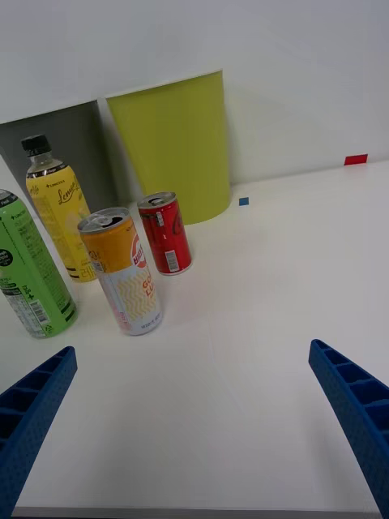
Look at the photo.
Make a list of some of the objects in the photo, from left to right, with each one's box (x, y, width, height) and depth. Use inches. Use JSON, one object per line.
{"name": "green bottle", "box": [0, 190, 77, 148], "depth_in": 13.5}
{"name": "dark gray bin", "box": [0, 101, 118, 111], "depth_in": 20.5}
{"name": "yellow bottle", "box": [22, 135, 73, 147], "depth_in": 16.0}
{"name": "orange and white can", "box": [78, 208, 84, 127], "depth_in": 11.4}
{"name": "red soda can", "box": [138, 192, 53, 83], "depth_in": 15.5}
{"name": "blue tape piece", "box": [239, 197, 10, 9], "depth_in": 24.2}
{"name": "red tape piece", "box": [344, 154, 24, 11], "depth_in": 26.1}

